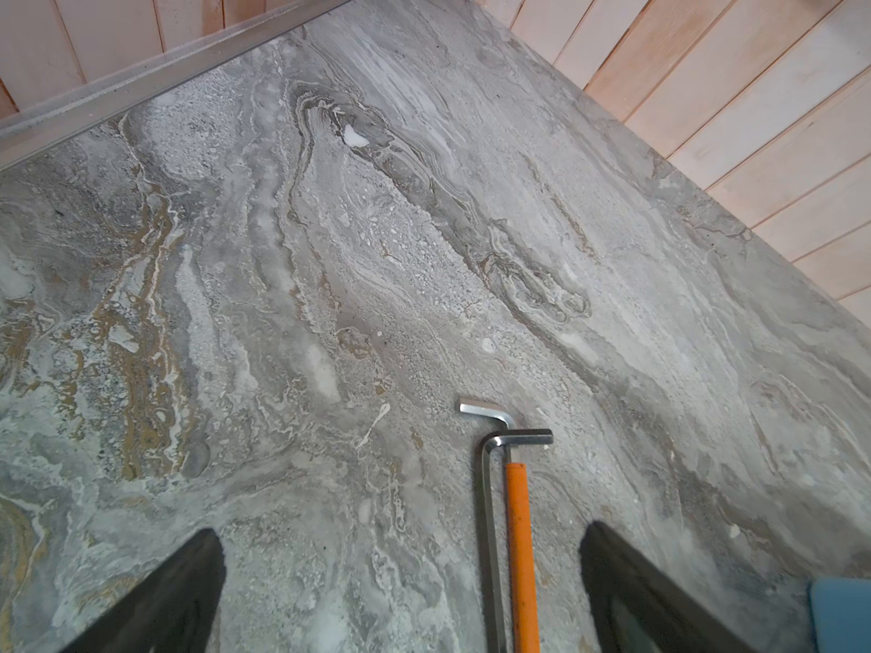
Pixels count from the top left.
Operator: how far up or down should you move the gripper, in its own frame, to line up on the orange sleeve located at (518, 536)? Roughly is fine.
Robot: 0.09 meters down
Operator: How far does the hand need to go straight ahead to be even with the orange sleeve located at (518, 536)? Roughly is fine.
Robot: about 0.07 meters
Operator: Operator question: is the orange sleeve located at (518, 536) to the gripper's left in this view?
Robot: nope
